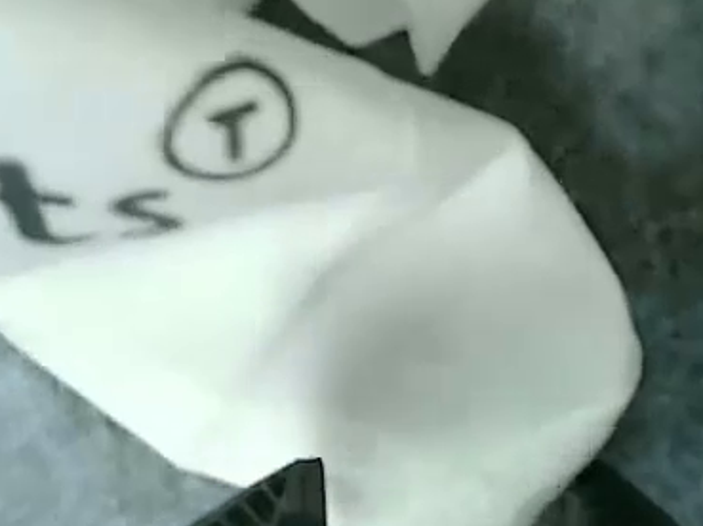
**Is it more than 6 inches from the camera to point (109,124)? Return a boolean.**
false

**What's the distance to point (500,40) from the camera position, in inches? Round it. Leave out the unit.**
5

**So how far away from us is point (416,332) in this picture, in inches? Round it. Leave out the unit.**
4

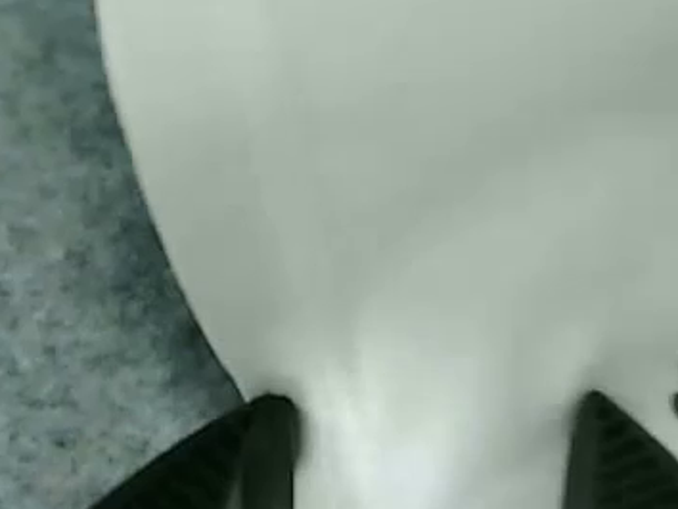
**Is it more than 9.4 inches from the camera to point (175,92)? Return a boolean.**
false

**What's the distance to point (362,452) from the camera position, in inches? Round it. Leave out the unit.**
5

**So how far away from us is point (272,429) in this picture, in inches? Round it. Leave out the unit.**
5

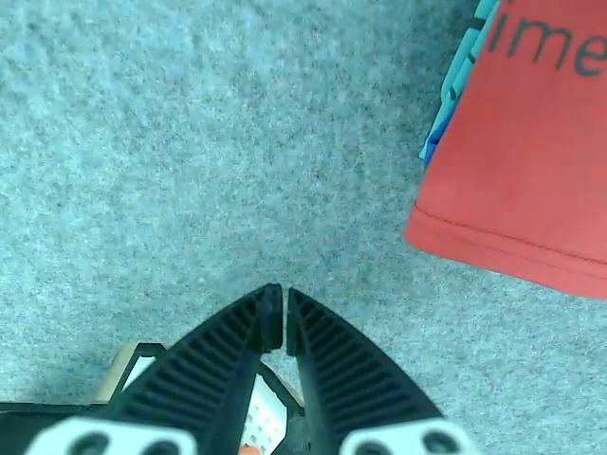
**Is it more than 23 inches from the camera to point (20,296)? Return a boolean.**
false

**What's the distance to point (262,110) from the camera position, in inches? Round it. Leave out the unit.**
8

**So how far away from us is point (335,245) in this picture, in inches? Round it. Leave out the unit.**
9

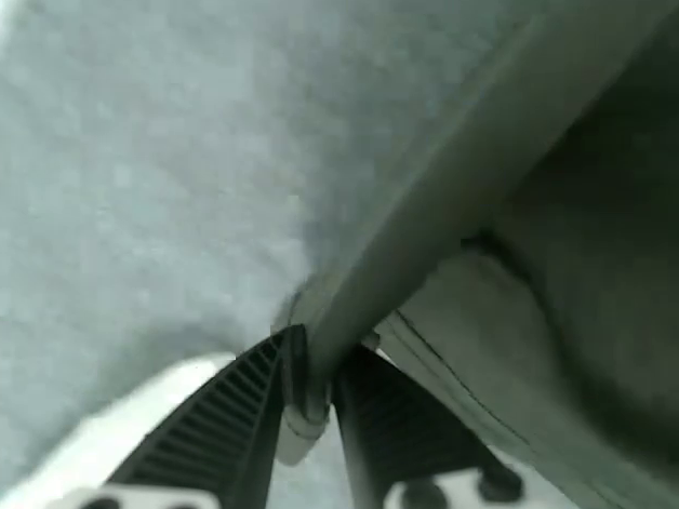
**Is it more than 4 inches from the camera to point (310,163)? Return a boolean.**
true

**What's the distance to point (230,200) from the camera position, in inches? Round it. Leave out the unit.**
8

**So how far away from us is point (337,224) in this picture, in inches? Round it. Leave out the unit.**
8

